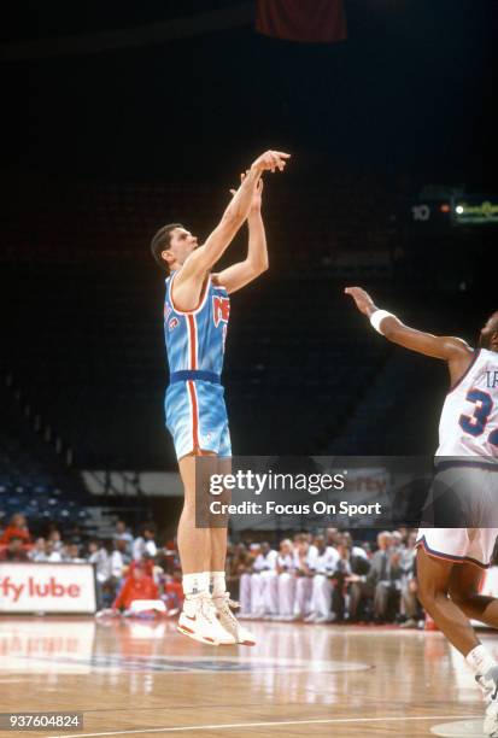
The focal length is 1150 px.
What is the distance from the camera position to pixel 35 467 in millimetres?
24281

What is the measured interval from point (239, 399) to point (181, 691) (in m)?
17.5

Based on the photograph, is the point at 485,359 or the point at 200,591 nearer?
the point at 200,591

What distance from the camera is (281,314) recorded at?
1073 inches

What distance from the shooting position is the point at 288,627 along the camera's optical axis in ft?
57.8

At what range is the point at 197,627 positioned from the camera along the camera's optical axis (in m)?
5.17

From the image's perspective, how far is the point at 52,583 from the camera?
19.4 meters

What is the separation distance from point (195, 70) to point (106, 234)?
452 cm

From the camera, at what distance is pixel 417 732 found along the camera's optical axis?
605 cm

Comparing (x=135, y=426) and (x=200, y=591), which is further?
(x=135, y=426)

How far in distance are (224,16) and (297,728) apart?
21.9 metres

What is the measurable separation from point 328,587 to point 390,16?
13435 millimetres

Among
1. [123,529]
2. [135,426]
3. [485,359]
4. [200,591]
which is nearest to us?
[200,591]

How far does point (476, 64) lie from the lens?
1008 inches

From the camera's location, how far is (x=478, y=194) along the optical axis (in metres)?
24.8

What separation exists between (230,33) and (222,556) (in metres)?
23.0

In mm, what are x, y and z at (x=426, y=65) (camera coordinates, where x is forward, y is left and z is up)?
(26531, -4079, 6979)

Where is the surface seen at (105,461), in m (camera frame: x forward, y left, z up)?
(24.75, 3.08, -1.98)

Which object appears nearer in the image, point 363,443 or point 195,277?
point 195,277

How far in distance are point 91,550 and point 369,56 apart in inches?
528

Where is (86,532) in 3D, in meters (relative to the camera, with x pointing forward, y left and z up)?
(23.42, 3.31, -3.32)

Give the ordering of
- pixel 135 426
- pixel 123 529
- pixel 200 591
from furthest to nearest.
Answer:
pixel 135 426 > pixel 123 529 > pixel 200 591

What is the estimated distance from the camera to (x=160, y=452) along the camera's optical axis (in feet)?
82.9
